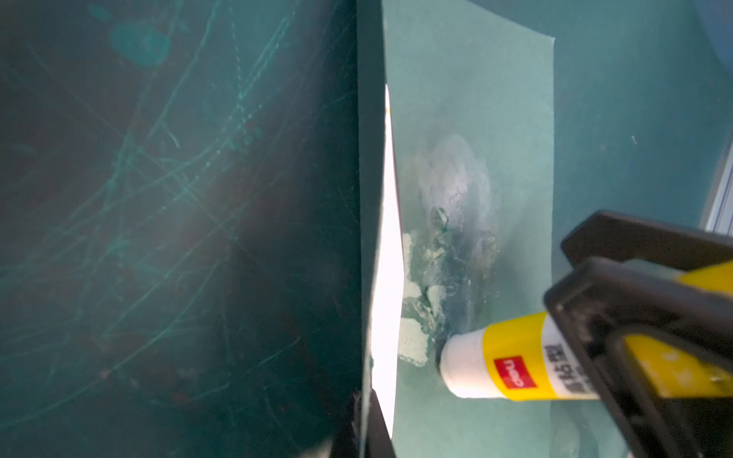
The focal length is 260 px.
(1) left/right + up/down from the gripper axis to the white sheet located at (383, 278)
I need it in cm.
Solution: right by 0.8 / up by 3.4
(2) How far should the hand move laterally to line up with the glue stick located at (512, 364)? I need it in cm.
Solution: right by 4.9
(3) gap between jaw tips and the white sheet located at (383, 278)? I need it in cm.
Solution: 3.9
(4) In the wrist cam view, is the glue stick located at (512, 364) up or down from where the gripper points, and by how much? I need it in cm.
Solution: up by 1.6
